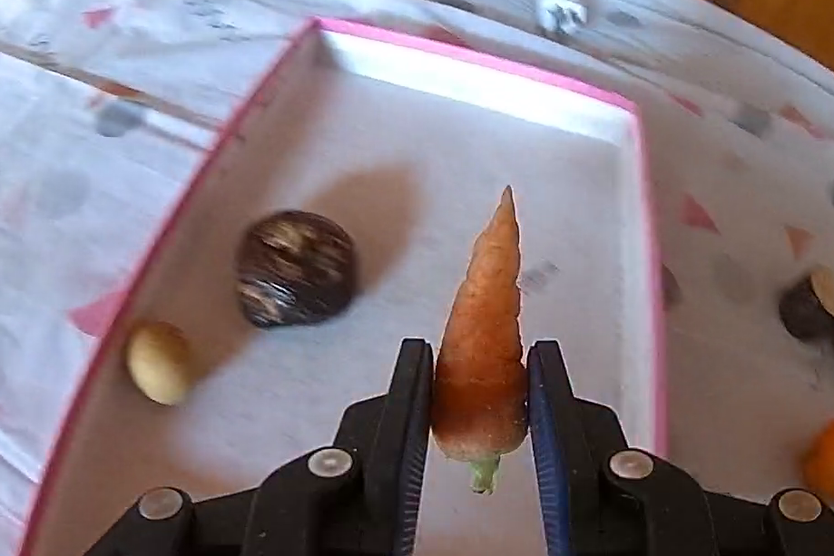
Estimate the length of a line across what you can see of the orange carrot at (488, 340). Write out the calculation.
Real size ~ 1.6 cm
Opposite edges: (441, 339), (520, 341)
Size in pixels = sqrt((520 - 441)**2 + (341 - 339)**2) = 79 px
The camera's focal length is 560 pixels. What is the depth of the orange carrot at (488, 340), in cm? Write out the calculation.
Distance = focal length * real size / size in pixels = 560 * 1.6 / 79 = 11.3 cm
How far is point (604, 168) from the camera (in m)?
0.291
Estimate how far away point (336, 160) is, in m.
0.254
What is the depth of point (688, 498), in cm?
6.3
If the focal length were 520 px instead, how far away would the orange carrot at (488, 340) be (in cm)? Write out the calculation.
Distance = focal length * real size / size in pixels = 520 * 1.6 / 79 = 10.5 cm
